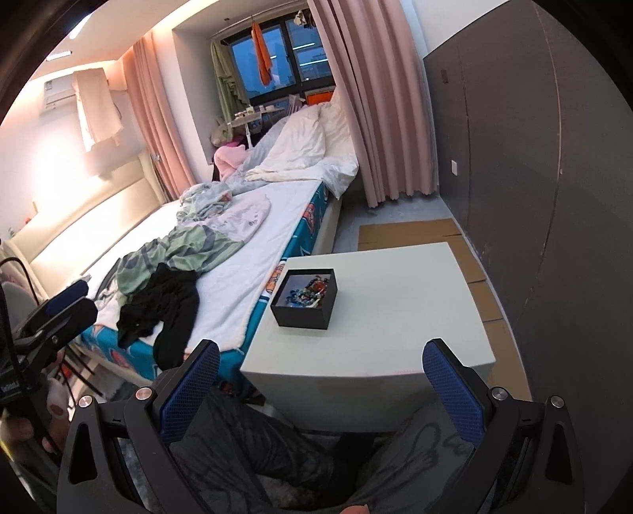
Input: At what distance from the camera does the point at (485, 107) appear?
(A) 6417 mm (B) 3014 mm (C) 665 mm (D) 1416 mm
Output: (C)
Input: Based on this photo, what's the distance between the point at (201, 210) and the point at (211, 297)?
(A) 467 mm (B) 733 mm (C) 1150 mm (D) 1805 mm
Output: (B)
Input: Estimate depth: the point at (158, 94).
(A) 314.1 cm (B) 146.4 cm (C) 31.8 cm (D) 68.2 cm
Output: (B)
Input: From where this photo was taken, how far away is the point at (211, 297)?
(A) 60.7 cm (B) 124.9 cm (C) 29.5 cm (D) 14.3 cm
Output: (A)
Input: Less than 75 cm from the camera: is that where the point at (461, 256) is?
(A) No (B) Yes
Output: (A)
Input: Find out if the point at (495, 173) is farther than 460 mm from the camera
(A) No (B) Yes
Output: (B)
